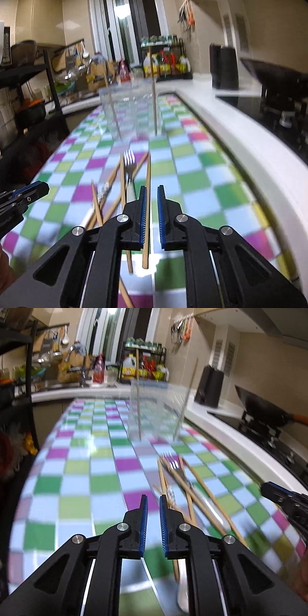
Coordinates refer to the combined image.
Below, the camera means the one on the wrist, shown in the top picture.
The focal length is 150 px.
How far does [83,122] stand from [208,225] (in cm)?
65.5

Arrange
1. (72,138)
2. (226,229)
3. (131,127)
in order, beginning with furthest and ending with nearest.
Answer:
(72,138) > (131,127) > (226,229)

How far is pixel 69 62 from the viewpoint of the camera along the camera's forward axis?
1123 mm

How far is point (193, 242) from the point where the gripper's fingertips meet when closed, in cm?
7.3

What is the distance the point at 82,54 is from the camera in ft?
3.611

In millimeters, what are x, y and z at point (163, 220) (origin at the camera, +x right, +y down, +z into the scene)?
(5, 39, 80)

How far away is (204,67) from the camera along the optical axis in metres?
0.859

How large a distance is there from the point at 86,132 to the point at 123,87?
0.267 meters

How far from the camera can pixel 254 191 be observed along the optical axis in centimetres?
18.6

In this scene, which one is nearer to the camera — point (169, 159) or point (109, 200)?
point (109, 200)

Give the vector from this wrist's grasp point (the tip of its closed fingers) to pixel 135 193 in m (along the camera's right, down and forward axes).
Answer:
(-0.029, 0.028, 0.108)

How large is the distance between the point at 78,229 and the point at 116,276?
34 mm

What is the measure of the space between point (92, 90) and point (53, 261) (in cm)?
154.5

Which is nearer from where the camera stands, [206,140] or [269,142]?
[269,142]

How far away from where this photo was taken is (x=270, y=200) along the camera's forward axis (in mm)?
145

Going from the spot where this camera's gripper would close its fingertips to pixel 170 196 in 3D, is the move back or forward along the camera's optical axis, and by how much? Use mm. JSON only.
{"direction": "forward", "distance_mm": 93}

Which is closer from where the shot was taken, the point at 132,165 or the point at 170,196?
the point at 170,196

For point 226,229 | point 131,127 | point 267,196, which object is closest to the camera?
point 226,229

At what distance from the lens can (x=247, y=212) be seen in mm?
164

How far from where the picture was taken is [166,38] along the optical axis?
1.010 metres

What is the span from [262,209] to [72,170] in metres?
0.394

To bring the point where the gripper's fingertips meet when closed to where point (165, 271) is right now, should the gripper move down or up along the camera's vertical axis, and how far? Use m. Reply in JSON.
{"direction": "down", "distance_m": 0.096}

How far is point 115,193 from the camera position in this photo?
24.2 centimetres

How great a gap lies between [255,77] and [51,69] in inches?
70.20

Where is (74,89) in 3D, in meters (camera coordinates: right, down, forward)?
(-0.813, -0.669, 1.226)

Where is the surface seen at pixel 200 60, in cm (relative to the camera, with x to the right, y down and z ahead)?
(32.9, -66.5, 83.8)

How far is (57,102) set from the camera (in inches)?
31.87
